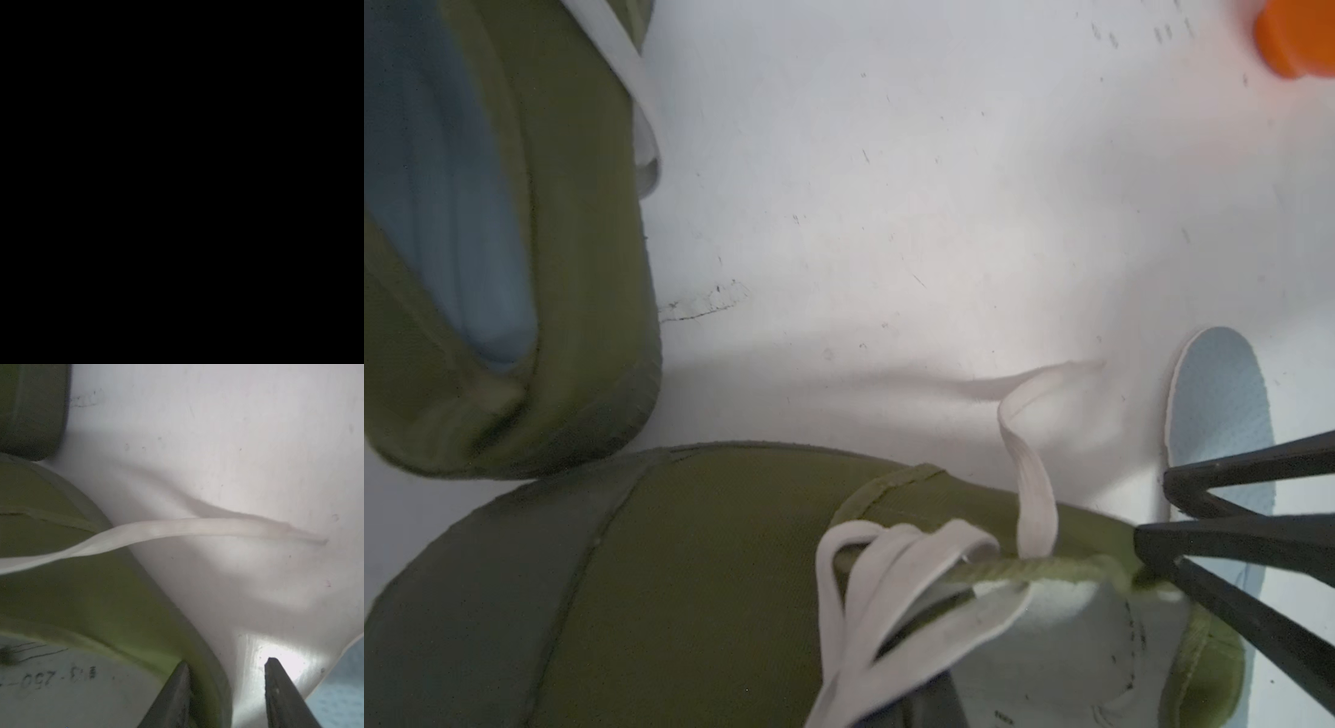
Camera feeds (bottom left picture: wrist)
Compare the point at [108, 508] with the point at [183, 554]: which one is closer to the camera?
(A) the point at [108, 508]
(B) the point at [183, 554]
(B) the point at [183, 554]
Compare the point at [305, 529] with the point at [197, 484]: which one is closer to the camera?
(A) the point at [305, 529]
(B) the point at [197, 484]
(A) the point at [305, 529]
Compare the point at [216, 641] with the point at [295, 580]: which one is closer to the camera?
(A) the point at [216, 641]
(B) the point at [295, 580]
(B) the point at [295, 580]
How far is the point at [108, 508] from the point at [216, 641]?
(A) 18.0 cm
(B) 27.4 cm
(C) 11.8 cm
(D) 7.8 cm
(C) 11.8 cm
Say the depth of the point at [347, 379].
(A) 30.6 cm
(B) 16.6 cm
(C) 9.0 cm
(C) 9.0 cm
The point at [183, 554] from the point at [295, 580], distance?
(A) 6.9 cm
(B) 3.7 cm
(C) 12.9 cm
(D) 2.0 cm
(A) 6.9 cm
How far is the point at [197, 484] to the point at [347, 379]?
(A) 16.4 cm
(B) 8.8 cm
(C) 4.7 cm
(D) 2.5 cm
(B) 8.8 cm
